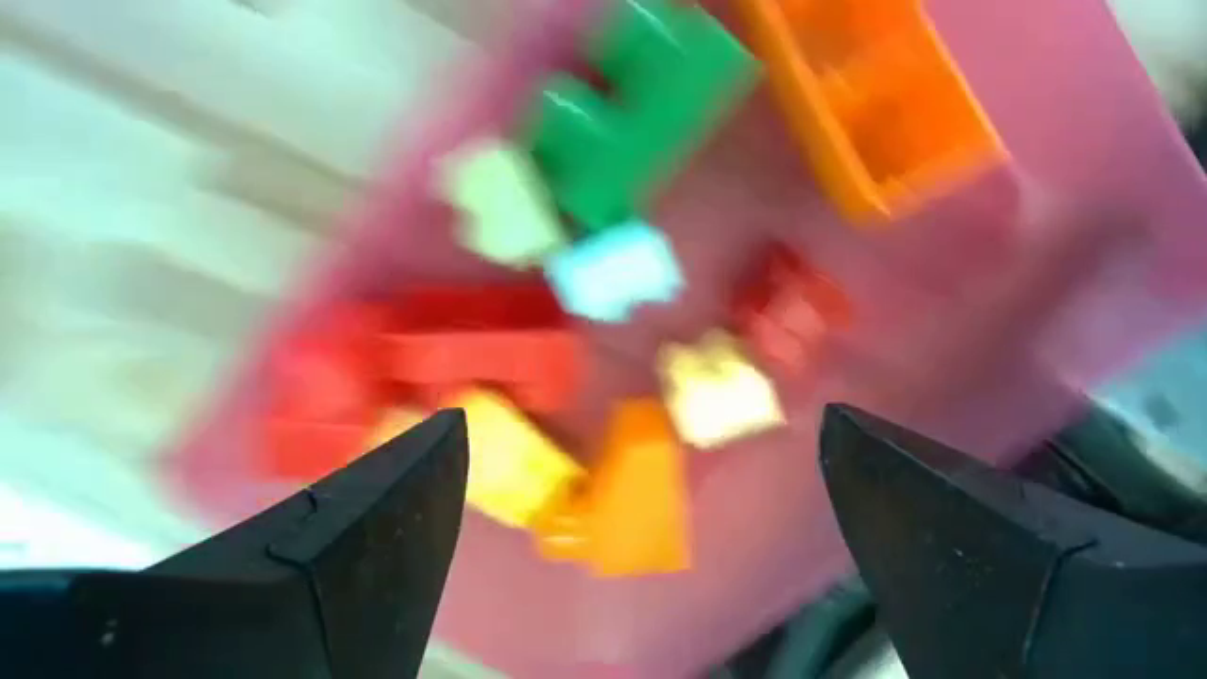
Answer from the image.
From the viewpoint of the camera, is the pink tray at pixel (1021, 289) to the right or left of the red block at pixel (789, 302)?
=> right
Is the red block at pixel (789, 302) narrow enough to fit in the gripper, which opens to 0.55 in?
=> nope
